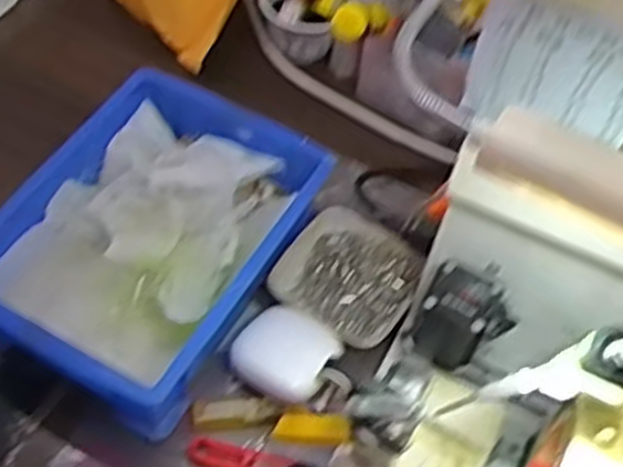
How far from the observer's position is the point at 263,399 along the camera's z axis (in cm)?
57.9

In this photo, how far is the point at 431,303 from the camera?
52.8 cm

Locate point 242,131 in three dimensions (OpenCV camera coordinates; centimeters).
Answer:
(-5.4, -7.8, 65.7)

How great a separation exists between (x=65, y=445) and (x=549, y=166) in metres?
0.418

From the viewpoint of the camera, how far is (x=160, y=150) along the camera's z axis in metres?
0.670

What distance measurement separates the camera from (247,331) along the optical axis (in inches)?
23.79

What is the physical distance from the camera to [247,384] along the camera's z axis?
59.7cm

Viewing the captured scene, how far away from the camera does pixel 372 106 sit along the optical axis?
0.805m

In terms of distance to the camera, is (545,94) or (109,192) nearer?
(545,94)

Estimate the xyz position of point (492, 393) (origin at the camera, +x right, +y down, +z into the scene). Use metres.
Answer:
(0.088, 0.079, 0.425)

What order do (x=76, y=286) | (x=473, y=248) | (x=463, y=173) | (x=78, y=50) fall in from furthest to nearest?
(x=78, y=50) > (x=76, y=286) > (x=473, y=248) > (x=463, y=173)

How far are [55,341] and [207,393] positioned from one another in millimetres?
111

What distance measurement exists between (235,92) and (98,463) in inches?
15.24

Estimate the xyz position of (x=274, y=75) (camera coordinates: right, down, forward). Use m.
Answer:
(-0.035, -0.147, 0.799)

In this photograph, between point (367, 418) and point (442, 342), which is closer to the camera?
point (367, 418)

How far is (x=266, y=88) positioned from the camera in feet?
2.640

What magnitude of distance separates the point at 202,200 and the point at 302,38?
0.767 feet

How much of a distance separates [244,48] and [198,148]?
0.572ft

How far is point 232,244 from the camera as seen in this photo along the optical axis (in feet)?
1.999

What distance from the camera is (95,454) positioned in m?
0.562

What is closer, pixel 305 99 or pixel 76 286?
pixel 76 286

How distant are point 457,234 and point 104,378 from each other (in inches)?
9.51

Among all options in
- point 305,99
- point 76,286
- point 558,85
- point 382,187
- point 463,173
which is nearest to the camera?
point 558,85
